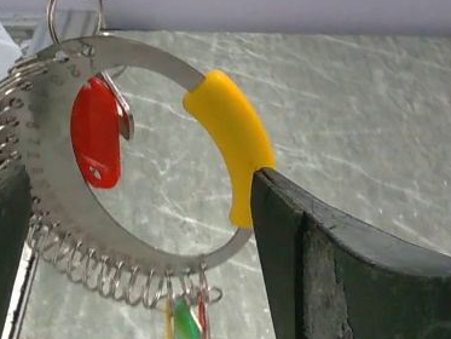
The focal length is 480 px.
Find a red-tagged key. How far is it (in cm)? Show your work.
Location: (94, 126)
Opposite edges: (71, 133), (120, 133)
Span in the image = 120 - 71 = 49 px
True span ~ 1.6 cm
Depth = focal length * true span / span in the image = 480 * 1.6 / 49 = 15.7 cm
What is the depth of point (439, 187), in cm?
52.0
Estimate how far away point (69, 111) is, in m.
0.15
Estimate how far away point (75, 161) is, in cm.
16.0
